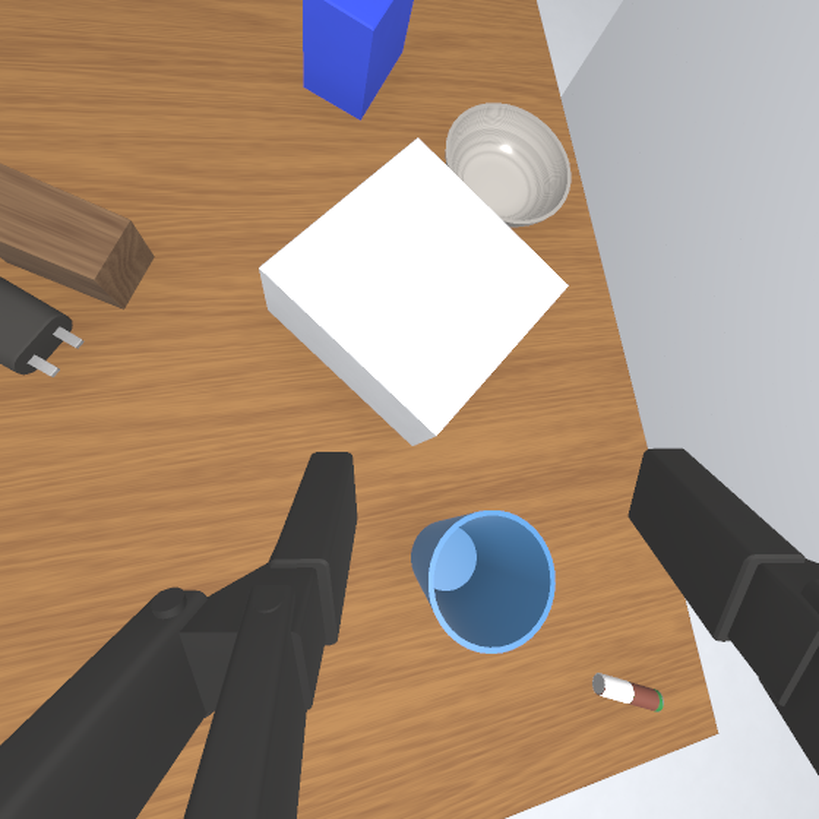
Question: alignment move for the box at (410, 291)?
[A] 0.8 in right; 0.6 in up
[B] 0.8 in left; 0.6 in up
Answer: [B]

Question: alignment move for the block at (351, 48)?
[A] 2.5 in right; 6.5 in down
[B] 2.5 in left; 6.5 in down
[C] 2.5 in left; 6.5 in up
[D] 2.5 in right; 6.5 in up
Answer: [C]

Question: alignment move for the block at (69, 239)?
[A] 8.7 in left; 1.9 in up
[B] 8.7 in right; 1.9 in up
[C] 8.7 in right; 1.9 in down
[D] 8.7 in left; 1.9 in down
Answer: [A]

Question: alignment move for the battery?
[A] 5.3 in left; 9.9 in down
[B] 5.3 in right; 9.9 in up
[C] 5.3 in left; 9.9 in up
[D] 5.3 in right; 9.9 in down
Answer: [D]

